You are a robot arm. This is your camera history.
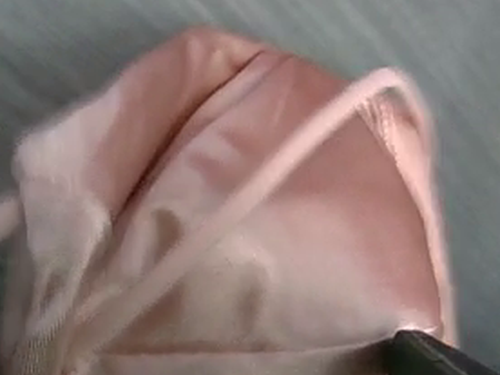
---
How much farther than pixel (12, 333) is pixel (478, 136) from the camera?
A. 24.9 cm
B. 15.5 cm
B. 15.5 cm
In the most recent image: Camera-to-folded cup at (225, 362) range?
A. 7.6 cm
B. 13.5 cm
B. 13.5 cm
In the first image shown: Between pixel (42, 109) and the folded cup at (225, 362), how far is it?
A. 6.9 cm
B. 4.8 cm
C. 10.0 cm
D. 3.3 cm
A. 6.9 cm
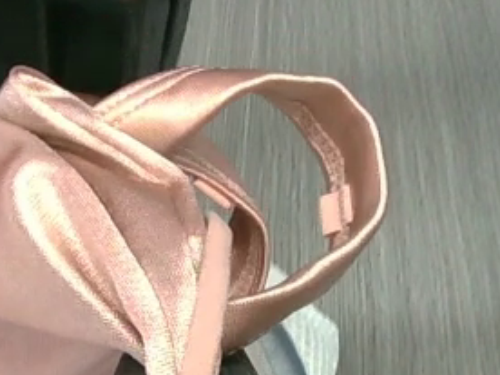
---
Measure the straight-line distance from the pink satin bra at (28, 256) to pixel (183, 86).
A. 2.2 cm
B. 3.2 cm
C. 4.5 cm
C. 4.5 cm
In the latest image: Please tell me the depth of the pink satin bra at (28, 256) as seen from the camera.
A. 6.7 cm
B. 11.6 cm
B. 11.6 cm
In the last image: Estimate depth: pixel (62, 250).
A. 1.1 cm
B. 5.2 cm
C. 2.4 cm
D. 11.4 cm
D. 11.4 cm
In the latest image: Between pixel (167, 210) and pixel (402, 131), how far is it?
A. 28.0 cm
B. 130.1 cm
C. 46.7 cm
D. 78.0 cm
A. 28.0 cm
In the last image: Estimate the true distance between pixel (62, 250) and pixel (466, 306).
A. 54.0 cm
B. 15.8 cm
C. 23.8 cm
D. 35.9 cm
C. 23.8 cm
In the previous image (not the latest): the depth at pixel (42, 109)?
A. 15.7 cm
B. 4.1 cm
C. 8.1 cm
A. 15.7 cm
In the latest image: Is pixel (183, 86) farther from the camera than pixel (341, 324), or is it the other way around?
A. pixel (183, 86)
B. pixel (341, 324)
B. pixel (341, 324)
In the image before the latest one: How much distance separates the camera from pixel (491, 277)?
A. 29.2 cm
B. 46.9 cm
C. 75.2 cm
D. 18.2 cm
A. 29.2 cm
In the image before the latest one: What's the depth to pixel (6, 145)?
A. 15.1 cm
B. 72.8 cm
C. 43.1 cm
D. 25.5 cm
A. 15.1 cm
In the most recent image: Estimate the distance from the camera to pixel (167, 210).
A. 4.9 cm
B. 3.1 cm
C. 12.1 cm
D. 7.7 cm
C. 12.1 cm
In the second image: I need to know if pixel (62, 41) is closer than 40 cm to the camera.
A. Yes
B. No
A. Yes
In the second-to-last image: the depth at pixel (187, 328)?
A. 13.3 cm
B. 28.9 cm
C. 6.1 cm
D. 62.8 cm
A. 13.3 cm
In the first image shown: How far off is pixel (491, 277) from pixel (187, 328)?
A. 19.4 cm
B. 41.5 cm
A. 19.4 cm
